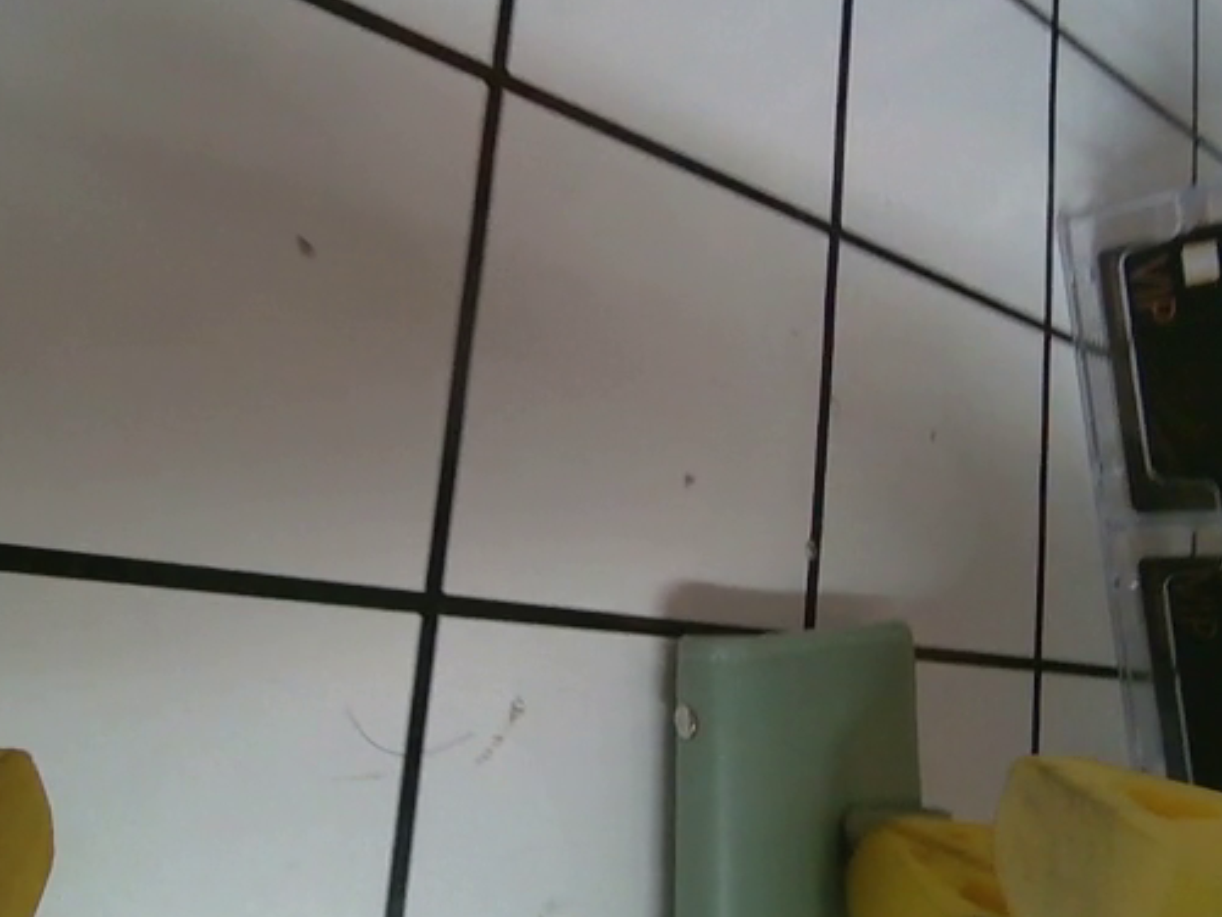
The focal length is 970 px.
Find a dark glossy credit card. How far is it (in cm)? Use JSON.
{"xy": [1198, 303], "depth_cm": 28.8}
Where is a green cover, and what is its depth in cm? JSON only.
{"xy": [796, 730], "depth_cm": 19.8}
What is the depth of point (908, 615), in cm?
24.4
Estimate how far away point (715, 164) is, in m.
0.216
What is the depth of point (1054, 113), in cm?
30.2
